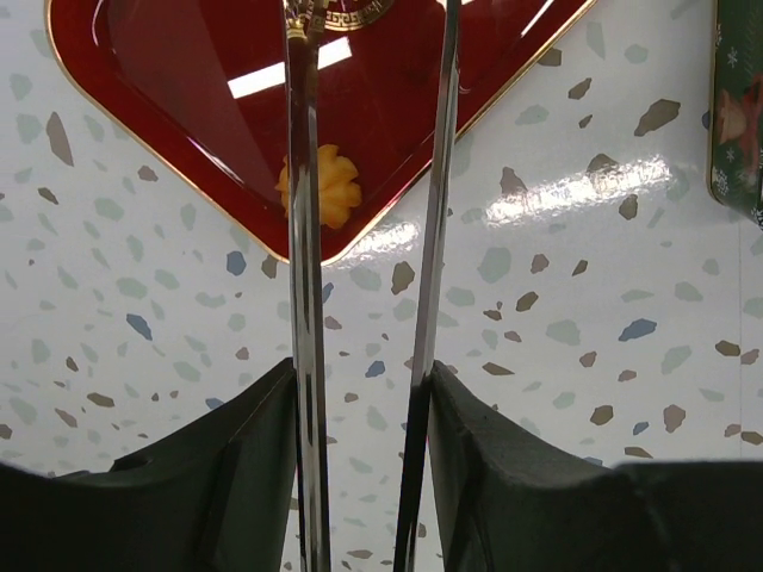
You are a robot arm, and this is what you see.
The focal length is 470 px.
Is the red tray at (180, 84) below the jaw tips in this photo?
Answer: No.
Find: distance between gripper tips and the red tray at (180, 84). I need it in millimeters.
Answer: The distance separating the red tray at (180, 84) from the fingertips is 170 millimeters.
